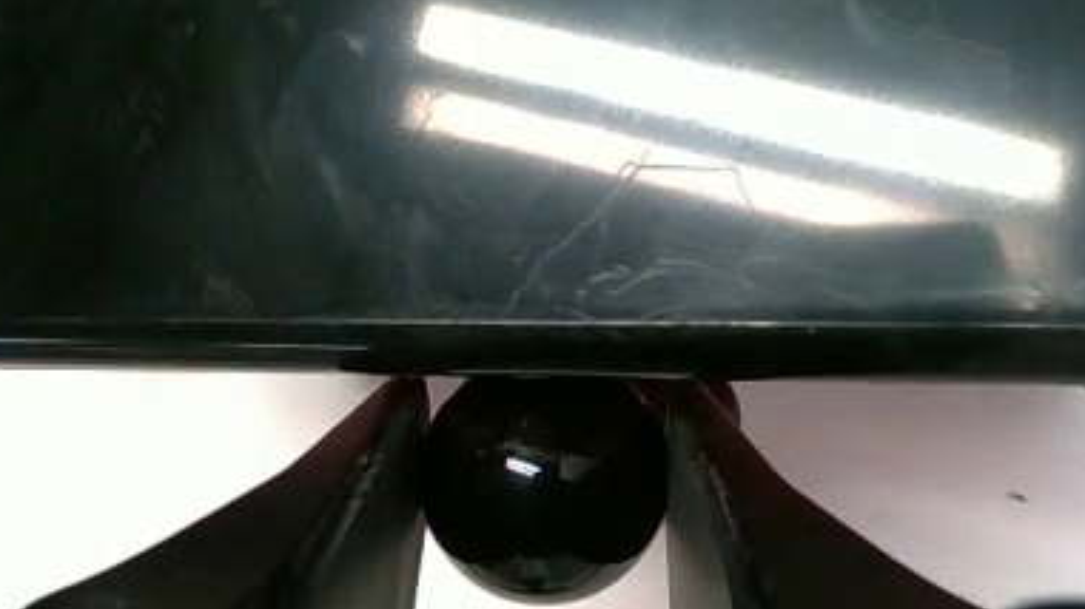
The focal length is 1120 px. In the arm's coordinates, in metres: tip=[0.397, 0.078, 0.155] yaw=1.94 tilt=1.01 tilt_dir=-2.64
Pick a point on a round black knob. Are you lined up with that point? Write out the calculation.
Round black knob: at (548, 473)
Going straight down, the gripper lands at: (548, 408)
Offset right in the picture ≈ 0.003 m
Offset up in the picture ≈ -0.008 m
Picture right, in the arm's axes = (cos(yaw), sin(yaw)) = (cos(1.94), sin(1.94)) = (-0.361, 0.933)
Picture up, in the arm's axes = (-sin(yaw), cos(yaw)) = (-0.933, -0.361)
Move = offset right · picture right + offset up · picture up = 0.003 · (-0.361, 0.933) + (-0.008) · (-0.933, -0.361) = (0.006, 0.006) m
Goal = tip + move = (0.397, 0.078) + (0.006, 0.006) = (0.403, 0.084) m
Distance to move = √(0.006² + 0.006²) = 0.008 m
Lined up (within 0.02 m)? 0.008 < 0.02, so yes
